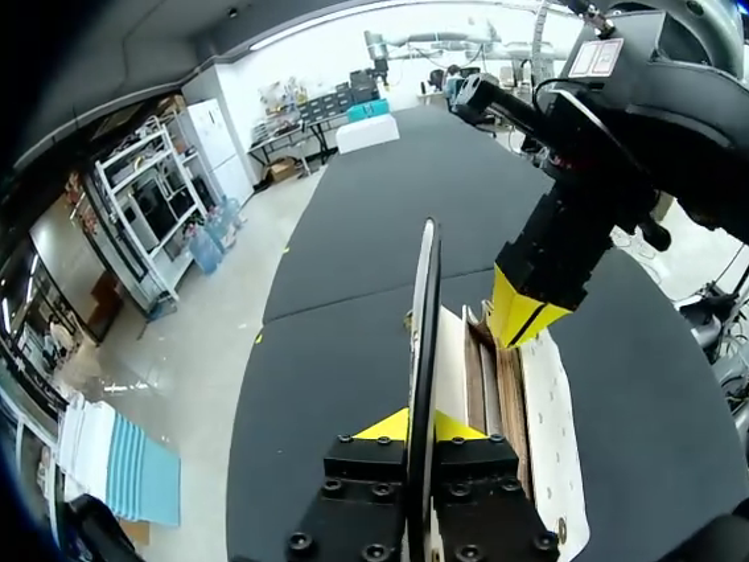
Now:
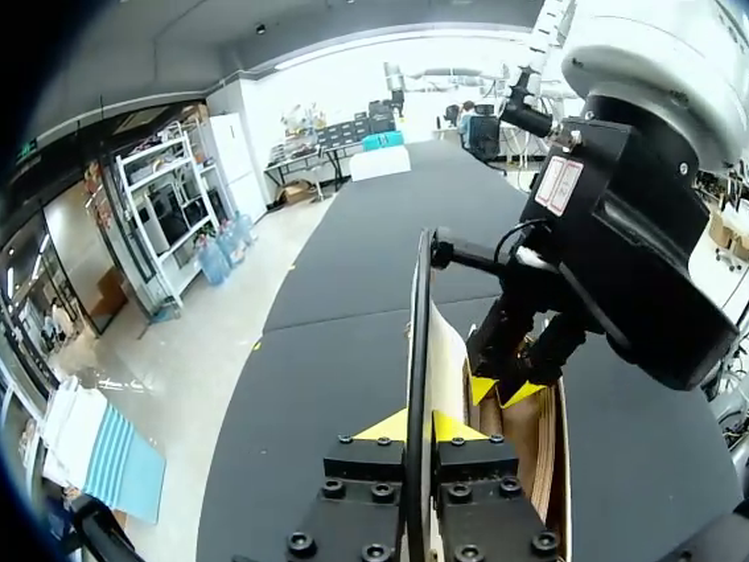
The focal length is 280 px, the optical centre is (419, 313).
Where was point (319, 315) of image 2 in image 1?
[318, 299]
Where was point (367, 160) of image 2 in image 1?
[354, 131]
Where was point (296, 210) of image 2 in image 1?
[284, 188]
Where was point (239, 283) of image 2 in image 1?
[233, 267]
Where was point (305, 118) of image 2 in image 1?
[286, 94]
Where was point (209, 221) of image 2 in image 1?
[196, 210]
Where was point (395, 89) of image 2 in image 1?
[378, 57]
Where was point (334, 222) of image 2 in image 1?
[325, 198]
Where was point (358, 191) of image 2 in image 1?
[347, 163]
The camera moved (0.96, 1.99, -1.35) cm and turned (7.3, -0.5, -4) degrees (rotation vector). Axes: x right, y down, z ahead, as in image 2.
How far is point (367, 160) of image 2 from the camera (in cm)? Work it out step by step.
Same point in image 1: (354, 131)
Lens distortion: too large to triangulate
Estimated depth ≈ 133.3 cm
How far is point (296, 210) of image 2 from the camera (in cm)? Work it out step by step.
Same point in image 1: (284, 188)
Lens distortion: too large to triangulate
Estimated depth ≈ 409.2 cm
